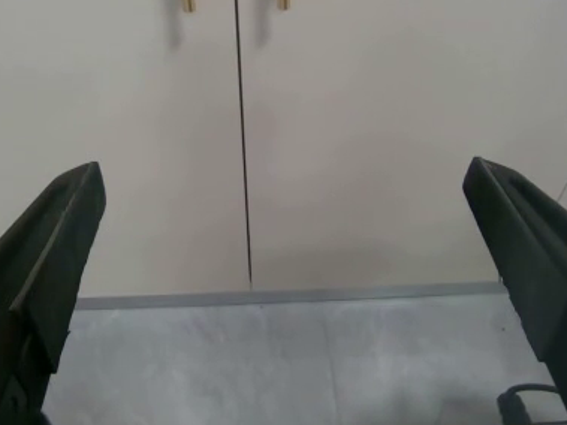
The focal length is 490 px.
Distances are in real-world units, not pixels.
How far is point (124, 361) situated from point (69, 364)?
0.304 ft

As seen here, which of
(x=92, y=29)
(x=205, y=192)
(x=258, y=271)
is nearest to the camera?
(x=92, y=29)

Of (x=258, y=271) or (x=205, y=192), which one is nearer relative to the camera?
(x=205, y=192)

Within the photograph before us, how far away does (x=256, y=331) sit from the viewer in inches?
32.83

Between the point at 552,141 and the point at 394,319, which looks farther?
the point at 394,319

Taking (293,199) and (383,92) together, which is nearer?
(383,92)

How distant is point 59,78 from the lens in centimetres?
47.4

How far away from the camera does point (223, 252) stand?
0.68m

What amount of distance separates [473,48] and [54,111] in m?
0.43

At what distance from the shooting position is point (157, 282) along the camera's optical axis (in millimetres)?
720

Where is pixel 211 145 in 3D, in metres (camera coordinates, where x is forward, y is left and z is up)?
(0.549, 0.082, 0.076)

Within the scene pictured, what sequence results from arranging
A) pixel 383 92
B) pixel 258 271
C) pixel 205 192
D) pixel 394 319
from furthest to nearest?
1. pixel 394 319
2. pixel 258 271
3. pixel 205 192
4. pixel 383 92

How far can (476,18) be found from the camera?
46.9cm

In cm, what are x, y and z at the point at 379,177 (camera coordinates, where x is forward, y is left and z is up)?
(60.5, -11.5, 4.4)

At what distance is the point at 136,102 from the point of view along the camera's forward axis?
500 millimetres

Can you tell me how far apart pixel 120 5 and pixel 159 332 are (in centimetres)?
56.2

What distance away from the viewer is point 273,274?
73.1 centimetres

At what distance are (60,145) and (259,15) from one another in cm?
26.5

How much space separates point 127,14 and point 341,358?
0.60m

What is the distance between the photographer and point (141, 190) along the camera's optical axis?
59.0cm

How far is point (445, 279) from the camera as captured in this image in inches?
30.33

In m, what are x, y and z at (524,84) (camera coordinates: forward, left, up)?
(0.527, -0.251, 0.135)

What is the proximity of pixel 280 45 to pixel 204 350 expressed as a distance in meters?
0.53
